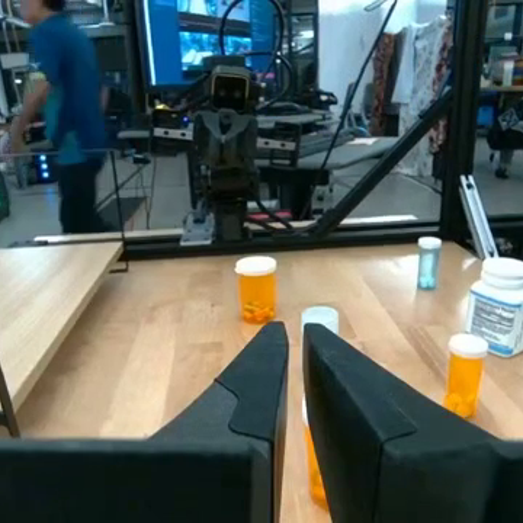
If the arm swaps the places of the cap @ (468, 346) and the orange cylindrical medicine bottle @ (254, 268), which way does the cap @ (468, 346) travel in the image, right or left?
left
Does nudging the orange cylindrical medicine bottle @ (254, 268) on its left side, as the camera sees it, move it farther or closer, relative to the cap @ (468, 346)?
closer
